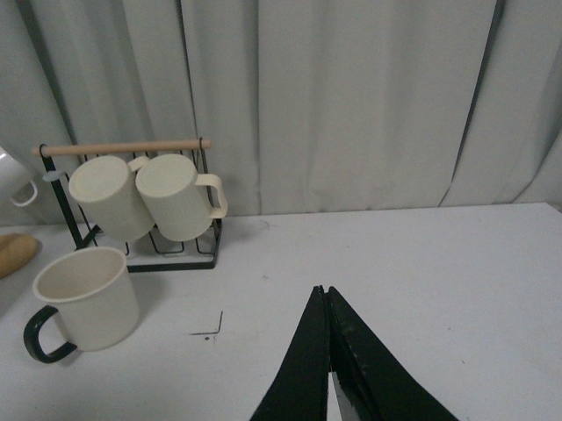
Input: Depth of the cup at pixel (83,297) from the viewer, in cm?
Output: roughly 34.9 centimeters
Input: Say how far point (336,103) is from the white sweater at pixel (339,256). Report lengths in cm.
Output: I can't find the white sweater in this picture.
